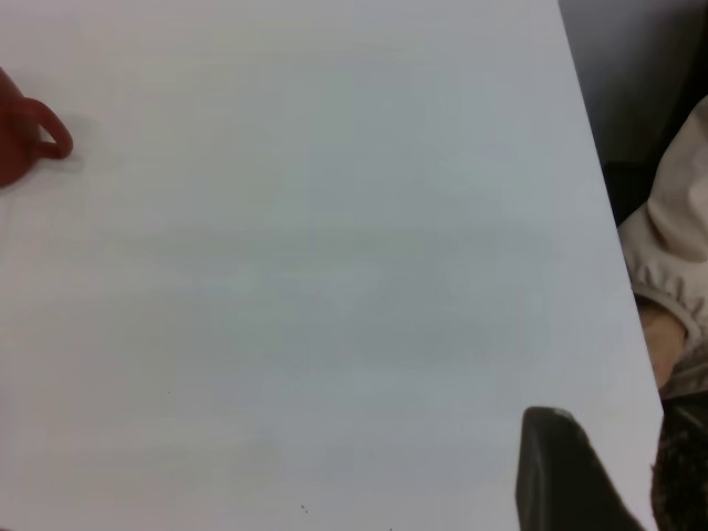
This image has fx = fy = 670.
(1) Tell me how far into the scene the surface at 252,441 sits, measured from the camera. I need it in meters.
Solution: 0.460 meters.
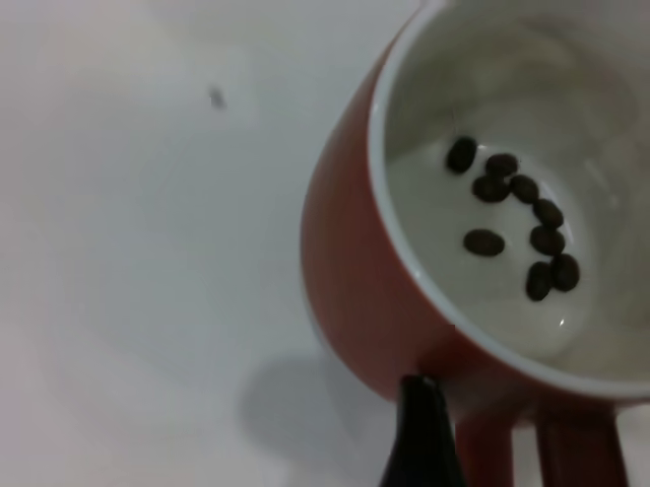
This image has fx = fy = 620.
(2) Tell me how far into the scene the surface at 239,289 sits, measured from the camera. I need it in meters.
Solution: 0.187 meters.
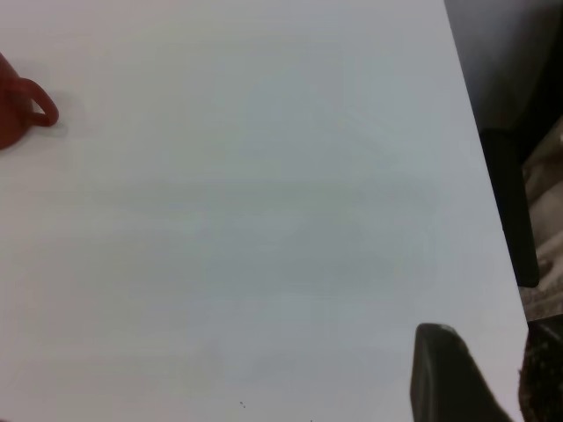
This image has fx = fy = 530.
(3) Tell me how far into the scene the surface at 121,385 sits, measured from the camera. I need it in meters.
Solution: 0.447 meters.
